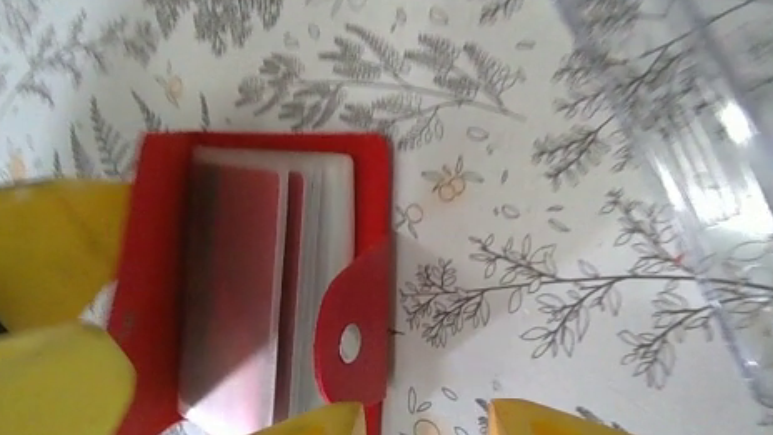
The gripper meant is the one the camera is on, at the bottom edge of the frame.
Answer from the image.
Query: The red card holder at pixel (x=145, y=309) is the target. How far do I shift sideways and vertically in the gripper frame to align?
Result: 0.085 meters left / 0.048 meters down
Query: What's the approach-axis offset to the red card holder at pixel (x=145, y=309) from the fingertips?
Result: 0.097 meters
